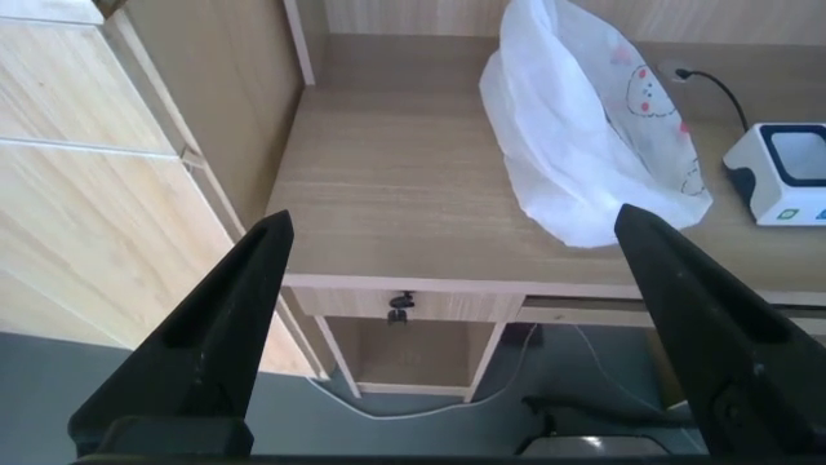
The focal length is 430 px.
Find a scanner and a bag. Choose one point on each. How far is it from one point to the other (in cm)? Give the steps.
Scanner: at (781, 168), depth ~ 47.7 cm
Bag: at (582, 123), depth ~ 46.0 cm
Difference across the image ~ 23.8 cm
Depth difference = 47.7 - 46.0 = 1.7 cm
Total distance = sqrt(difference across the image**2 + depth difference**2) = sqrt(23.8**2 + 1.7**2) = 23.9 cm
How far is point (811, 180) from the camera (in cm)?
46.9
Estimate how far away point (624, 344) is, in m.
1.148
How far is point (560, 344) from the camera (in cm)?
114.9
